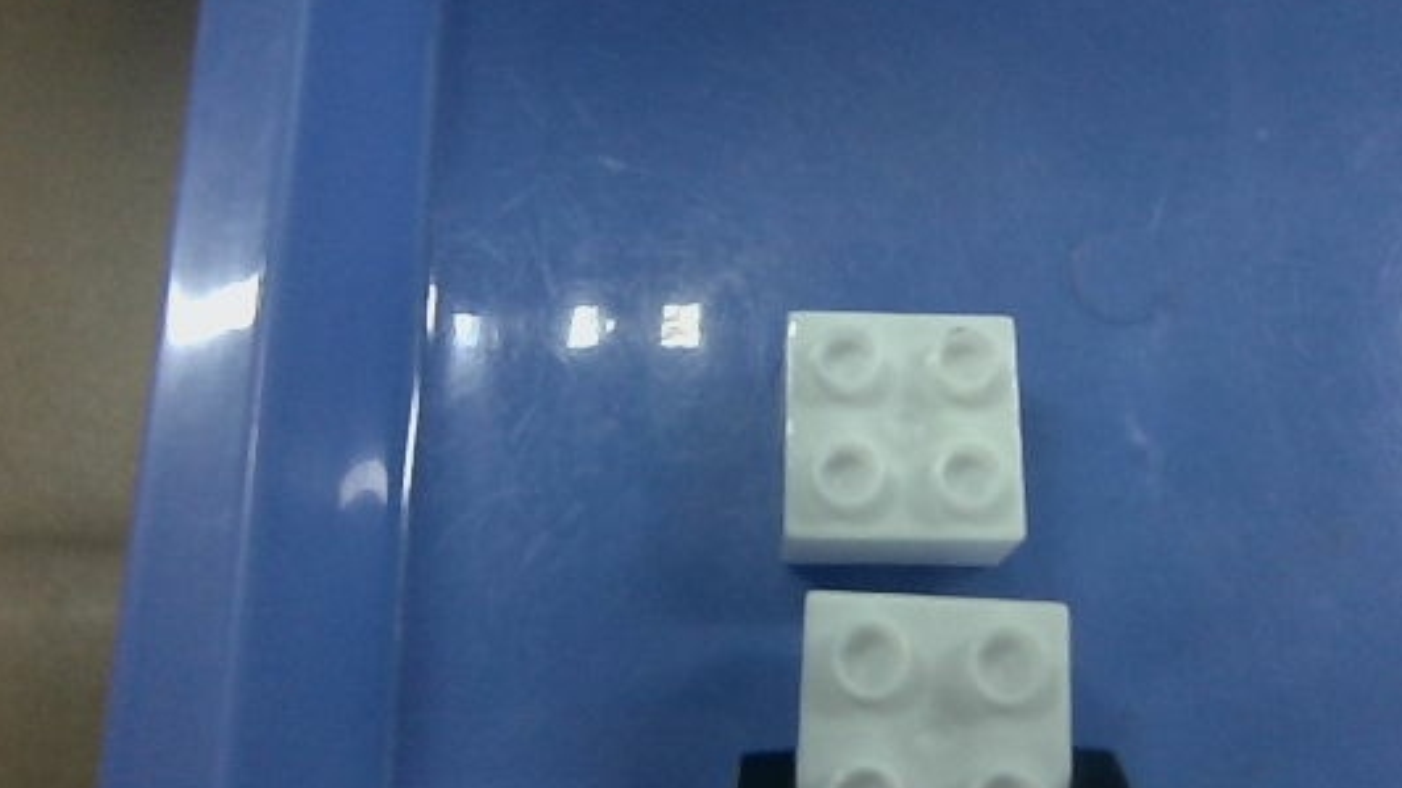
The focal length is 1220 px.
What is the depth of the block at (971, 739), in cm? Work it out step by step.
Physical size ~ 3.1 cm
Edge pixels: (800, 731), (1069, 744)
Size in the image = sqrt((1069 - 800)**2 + (744 - 731)**2) = 269 px
Depth = focal length * physical size / size in the image = 1220 * 3.1 / 269 = 14.1 cm
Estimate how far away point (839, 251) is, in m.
0.19
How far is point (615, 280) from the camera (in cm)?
18.9
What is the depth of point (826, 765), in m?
0.14
